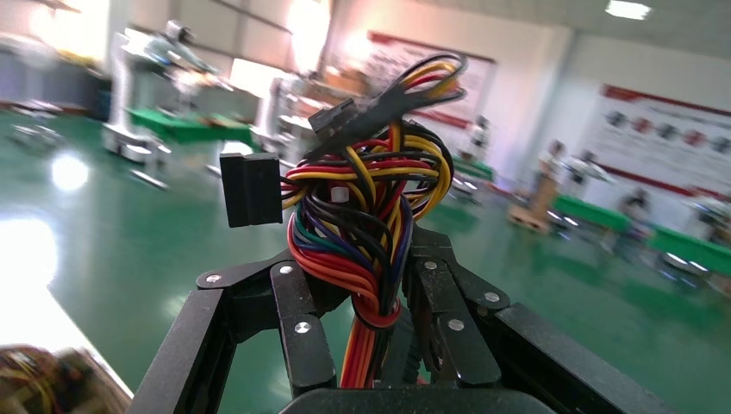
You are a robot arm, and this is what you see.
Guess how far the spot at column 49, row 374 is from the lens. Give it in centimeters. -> 52.0 cm
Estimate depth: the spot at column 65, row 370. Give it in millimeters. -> 536 mm
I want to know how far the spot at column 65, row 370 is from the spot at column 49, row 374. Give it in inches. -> 0.7 in
